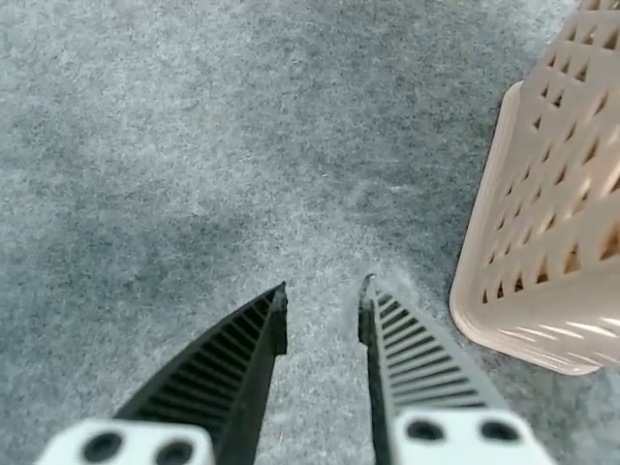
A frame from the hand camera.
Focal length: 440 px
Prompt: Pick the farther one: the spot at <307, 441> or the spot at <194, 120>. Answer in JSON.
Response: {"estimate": "spot at <194, 120>"}

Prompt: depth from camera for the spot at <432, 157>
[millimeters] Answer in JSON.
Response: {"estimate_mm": 221}

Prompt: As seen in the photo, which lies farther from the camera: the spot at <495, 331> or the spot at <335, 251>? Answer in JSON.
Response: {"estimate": "spot at <335, 251>"}

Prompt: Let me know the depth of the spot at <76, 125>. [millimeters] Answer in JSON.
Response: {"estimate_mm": 229}

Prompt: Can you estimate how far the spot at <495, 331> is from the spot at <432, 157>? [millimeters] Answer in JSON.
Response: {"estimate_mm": 90}

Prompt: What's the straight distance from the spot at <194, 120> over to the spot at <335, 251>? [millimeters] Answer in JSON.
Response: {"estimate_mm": 101}

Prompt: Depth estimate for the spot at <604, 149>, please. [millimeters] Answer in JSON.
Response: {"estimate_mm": 111}

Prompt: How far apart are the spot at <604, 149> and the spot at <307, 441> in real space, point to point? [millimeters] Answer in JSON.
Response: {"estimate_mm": 151}

